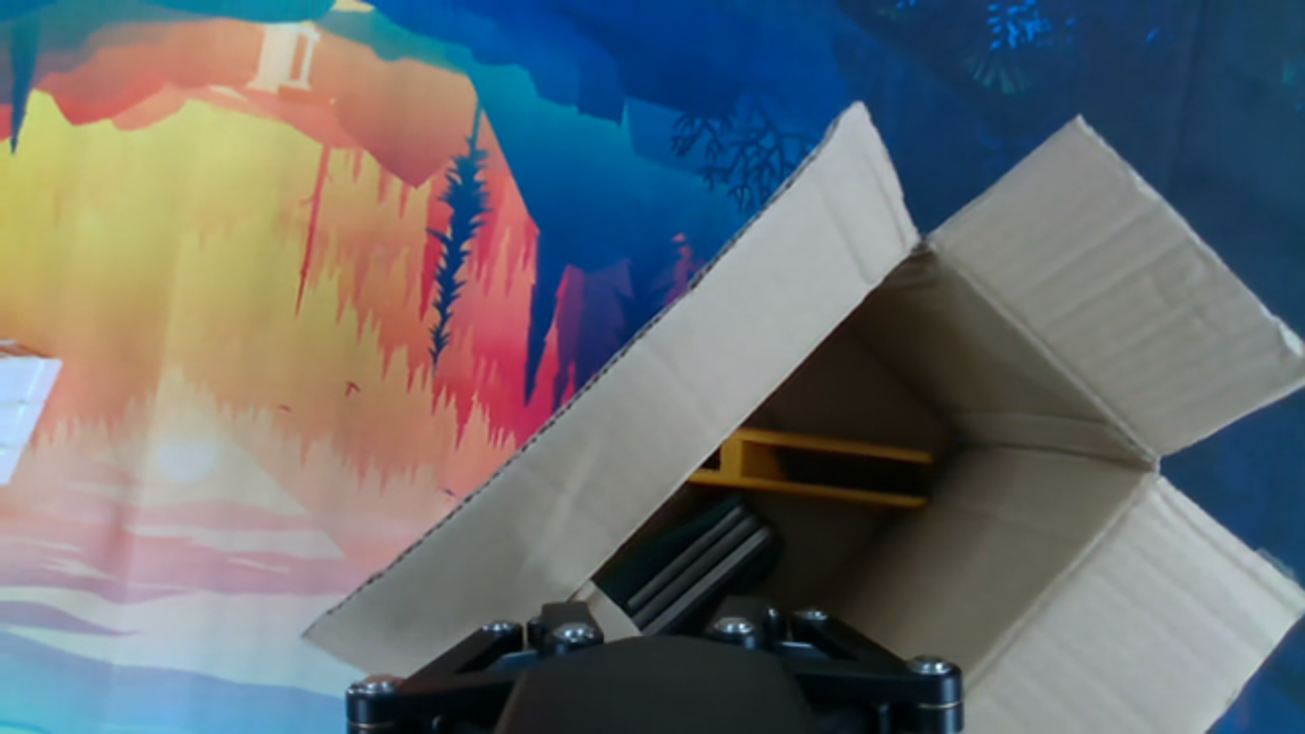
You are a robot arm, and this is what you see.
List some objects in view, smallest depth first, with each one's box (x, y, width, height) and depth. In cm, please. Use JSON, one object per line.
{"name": "open cardboard box", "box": [306, 106, 999, 628], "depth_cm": 28.7}
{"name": "white object", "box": [0, 340, 61, 145], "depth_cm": 35.3}
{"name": "black plastic object", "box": [597, 495, 186, 139], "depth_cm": 39.6}

